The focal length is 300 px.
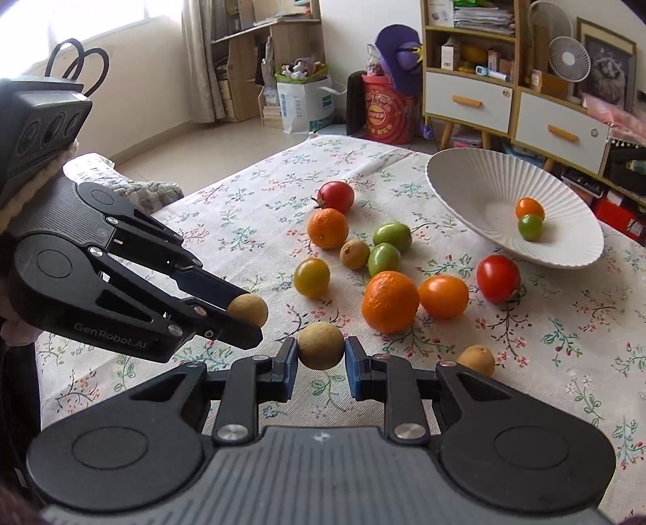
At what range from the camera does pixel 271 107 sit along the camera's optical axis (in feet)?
5.300

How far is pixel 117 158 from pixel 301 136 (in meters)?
1.406

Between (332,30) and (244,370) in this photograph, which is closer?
(244,370)

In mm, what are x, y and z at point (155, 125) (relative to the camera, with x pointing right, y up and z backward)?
(-1251, 1133, -1826)

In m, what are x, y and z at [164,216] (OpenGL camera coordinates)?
(-0.216, 0.081, -0.371)

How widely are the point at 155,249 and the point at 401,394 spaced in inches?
6.20

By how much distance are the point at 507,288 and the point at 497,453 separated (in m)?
0.181

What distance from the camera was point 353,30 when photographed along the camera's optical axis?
3.974 ft

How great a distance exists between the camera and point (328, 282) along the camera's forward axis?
0.750 feet

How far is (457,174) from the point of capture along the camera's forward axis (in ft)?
0.967

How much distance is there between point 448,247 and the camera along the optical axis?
256 millimetres

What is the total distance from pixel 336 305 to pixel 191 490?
7.64 inches

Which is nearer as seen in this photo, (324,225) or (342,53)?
(324,225)

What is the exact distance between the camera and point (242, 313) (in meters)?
0.177

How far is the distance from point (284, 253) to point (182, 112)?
2.324 meters

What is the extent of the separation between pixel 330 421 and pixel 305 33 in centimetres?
195.9

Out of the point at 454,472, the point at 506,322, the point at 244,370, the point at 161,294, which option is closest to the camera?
the point at 454,472

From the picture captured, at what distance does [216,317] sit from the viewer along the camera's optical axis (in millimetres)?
153

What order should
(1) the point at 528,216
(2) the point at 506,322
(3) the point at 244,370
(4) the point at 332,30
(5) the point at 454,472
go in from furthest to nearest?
1. (4) the point at 332,30
2. (1) the point at 528,216
3. (2) the point at 506,322
4. (3) the point at 244,370
5. (5) the point at 454,472

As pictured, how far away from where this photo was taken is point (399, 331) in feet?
0.618

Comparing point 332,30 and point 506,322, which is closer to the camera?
point 506,322

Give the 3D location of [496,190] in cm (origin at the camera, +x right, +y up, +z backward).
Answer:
(20.6, 9.9, -29.7)

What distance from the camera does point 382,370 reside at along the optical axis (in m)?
0.098
